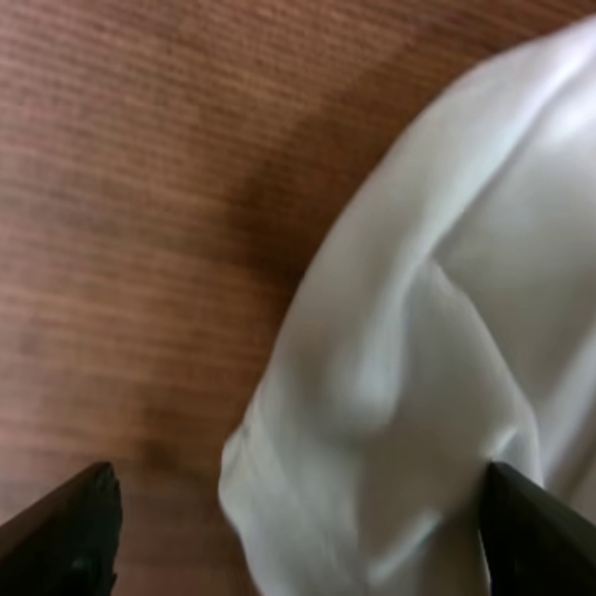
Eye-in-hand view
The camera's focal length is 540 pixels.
Could you estimate how far the white T-shirt @ [560, 320] is from the fingertips of the gripper? -> 6.2 cm
